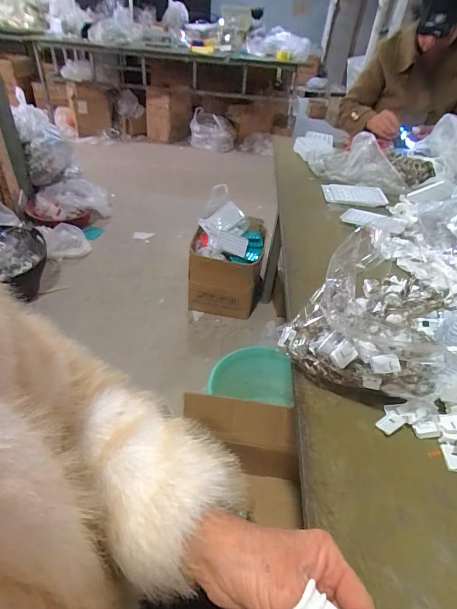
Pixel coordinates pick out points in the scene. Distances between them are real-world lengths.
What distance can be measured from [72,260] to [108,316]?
0.436 metres

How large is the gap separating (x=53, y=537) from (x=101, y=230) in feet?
6.673

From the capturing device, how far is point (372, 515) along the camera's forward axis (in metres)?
0.323

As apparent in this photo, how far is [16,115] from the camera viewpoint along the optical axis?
1.978 metres

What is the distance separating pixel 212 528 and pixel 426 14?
59.66 inches

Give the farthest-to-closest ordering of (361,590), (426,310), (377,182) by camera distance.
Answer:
1. (377,182)
2. (426,310)
3. (361,590)

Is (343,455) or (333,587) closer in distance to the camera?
(333,587)

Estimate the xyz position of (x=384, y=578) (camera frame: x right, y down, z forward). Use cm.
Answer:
(12.5, 21.9, 28.6)

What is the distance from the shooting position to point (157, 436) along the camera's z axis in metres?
0.301

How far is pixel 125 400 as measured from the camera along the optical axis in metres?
0.332

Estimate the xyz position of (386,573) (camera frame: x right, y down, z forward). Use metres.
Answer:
(0.128, 0.217, 0.289)

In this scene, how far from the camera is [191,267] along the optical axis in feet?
4.742

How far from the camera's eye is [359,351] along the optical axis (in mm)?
396

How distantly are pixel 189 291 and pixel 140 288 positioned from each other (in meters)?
0.277

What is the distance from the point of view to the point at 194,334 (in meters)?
1.533

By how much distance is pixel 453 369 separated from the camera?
0.410 meters

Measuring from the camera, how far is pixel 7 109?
1.729 m

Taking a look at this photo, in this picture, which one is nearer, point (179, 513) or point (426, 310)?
point (179, 513)

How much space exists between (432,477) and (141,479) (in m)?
0.285

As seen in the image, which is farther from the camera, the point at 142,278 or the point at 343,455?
the point at 142,278

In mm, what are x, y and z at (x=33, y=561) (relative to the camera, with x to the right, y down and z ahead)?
(-102, 135, 188)

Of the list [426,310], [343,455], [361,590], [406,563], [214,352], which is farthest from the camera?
[214,352]

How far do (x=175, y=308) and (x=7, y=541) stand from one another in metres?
1.425
